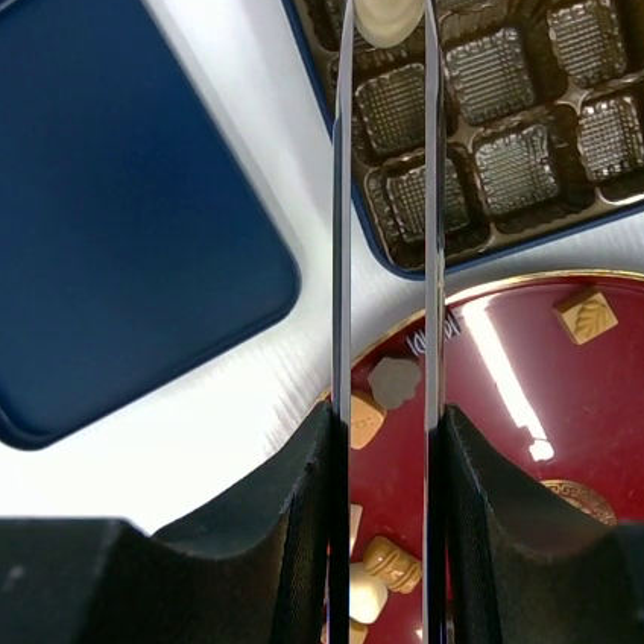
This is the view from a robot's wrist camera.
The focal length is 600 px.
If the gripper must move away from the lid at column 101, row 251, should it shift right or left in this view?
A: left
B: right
B
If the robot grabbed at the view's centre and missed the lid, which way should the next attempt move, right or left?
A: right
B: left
B
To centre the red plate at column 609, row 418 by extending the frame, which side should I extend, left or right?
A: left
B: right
B
